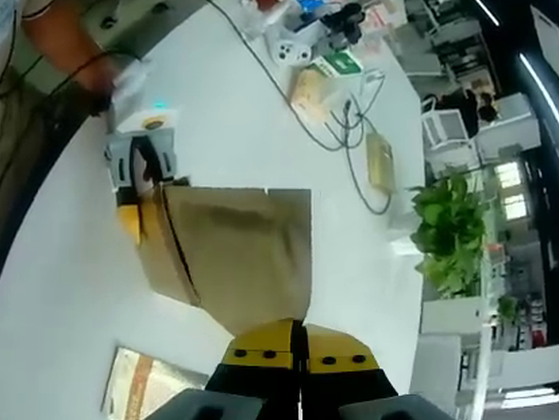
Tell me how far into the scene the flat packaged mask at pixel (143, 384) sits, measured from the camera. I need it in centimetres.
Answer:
31.5
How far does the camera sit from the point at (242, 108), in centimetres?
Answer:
53.7
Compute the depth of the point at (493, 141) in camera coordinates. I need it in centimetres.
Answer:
349.0
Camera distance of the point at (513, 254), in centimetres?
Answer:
433.0
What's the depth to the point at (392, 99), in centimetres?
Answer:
116.9
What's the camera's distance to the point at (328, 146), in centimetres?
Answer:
72.4
